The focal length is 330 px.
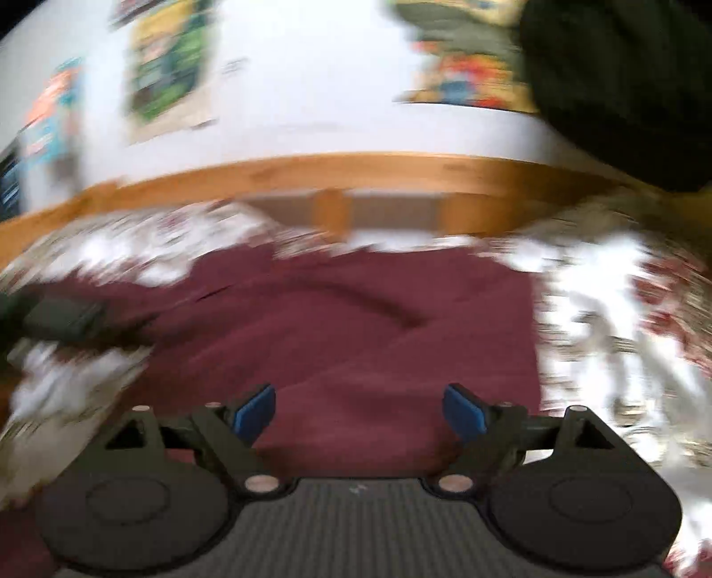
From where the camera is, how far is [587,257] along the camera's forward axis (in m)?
0.278

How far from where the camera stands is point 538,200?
1.310 ft

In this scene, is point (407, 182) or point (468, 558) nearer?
point (468, 558)

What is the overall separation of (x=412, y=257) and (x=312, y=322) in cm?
15.0

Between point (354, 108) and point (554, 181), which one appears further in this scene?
point (354, 108)

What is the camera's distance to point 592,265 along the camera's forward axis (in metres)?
0.268

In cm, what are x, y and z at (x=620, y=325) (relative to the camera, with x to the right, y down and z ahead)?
(21.7, 1.3, 21.0)

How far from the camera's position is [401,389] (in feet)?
0.734

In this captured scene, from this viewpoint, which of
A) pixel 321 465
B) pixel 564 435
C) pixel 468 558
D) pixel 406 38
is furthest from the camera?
pixel 406 38

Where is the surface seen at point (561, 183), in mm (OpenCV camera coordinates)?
(290, -182, 383)

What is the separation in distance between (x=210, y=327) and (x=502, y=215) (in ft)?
1.313

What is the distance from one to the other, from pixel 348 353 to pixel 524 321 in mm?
143

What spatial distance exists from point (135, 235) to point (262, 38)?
0.409 m

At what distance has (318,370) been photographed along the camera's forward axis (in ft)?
0.848

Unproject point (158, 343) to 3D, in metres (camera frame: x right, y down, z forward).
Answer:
(-0.213, 0.036, 0.304)

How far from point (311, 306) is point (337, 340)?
0.058 metres

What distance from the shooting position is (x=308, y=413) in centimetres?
22.1

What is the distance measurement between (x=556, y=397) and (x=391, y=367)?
0.432 feet

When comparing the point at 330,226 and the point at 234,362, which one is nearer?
the point at 234,362

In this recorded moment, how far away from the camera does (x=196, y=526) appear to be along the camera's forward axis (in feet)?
0.132

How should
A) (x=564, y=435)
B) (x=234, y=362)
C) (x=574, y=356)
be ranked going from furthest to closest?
(x=234, y=362)
(x=574, y=356)
(x=564, y=435)

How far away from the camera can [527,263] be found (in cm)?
32.3

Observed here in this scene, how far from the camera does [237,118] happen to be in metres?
0.493
